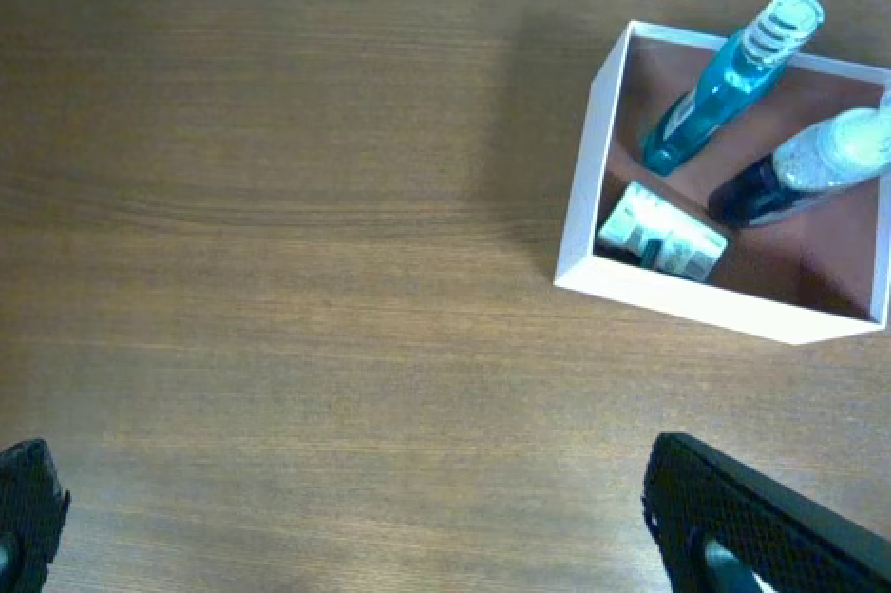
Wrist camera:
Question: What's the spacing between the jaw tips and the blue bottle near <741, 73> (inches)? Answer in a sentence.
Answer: The separation between the fingertips and the blue bottle near <741, 73> measures 16.4 inches.

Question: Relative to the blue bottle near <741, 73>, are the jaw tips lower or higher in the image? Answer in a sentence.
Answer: The jaw tips are lower in the image.

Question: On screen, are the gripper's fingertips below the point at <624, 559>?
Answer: No.

